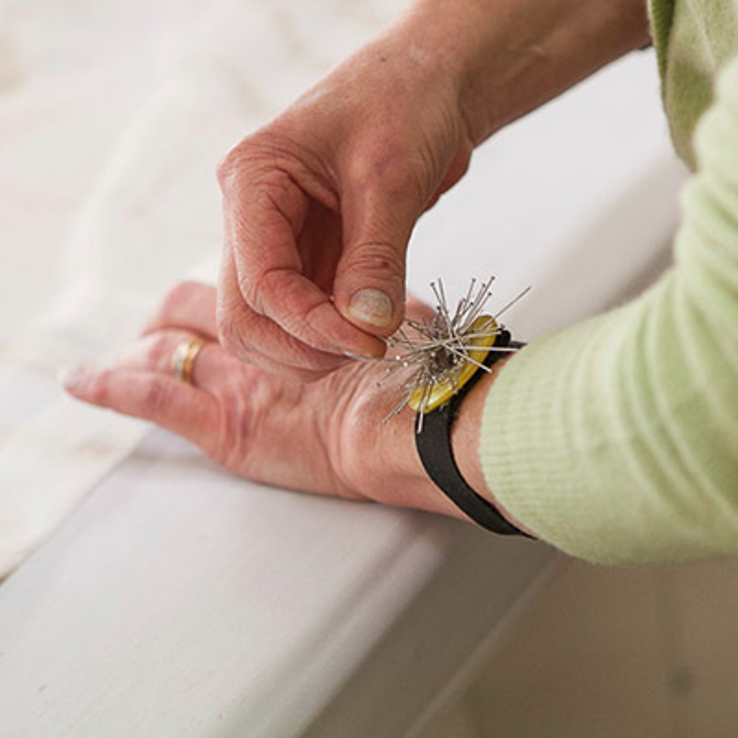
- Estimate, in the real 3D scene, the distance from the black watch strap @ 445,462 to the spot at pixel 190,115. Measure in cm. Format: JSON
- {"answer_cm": 36.6}
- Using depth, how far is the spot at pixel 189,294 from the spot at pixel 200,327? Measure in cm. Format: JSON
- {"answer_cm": 1.8}
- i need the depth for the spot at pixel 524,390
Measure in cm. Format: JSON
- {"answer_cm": 60.7}
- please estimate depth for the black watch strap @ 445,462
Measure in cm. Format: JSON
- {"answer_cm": 63.6}
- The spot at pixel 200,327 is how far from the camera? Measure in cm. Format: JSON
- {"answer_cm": 78.3}
